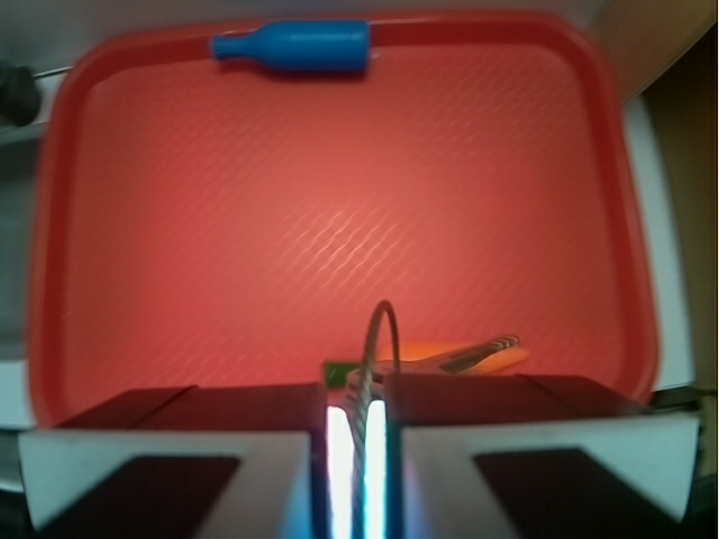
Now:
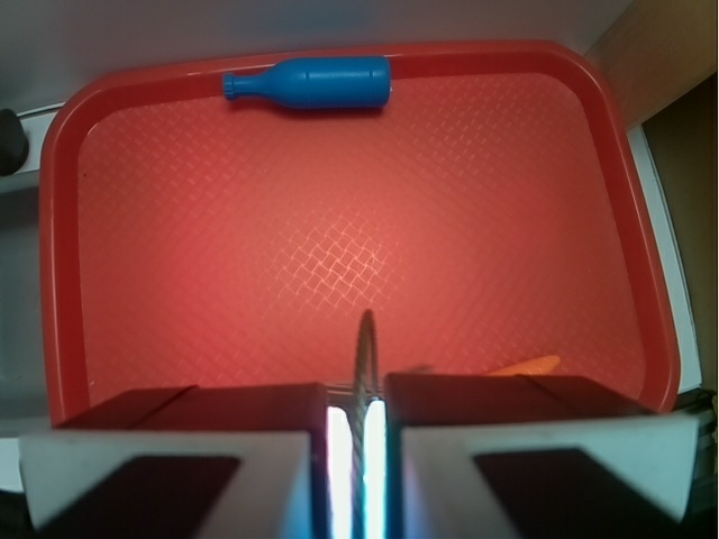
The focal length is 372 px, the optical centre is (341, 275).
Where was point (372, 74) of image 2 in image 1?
[351, 37]
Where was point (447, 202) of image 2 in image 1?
[422, 168]
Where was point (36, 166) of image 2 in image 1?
[47, 119]
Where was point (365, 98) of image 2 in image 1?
[345, 61]
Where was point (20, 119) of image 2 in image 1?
[38, 77]
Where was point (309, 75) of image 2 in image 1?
[291, 37]
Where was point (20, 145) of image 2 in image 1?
[33, 100]
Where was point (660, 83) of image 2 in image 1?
[653, 53]
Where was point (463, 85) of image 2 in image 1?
[451, 54]
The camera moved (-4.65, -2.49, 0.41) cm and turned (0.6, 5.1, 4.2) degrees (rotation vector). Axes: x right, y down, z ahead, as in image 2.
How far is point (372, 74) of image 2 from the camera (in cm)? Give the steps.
Match in image 1: (351, 37)
Lens distortion: too large to triangulate
Depth ~ 24.1 cm
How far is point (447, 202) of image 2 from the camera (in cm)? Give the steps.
Match in image 1: (422, 168)
Lens distortion: small
Without the rotation = (422, 168) rotated by (-0.6, -5.1, -4.2) degrees = (380, 169)
Disparity in x = 380 - 447 = -67 px
Pixels from centre = 380 - 341 = 39 px
Depth = (focal length * move right - pixels from centre * move ahead) / disparity = (372 * (-4.65) - 39 * 0.41) / (-67) = (-1729.8 - 15.99) / (-67) = -1745.79 / (-67) = 26.1 cm
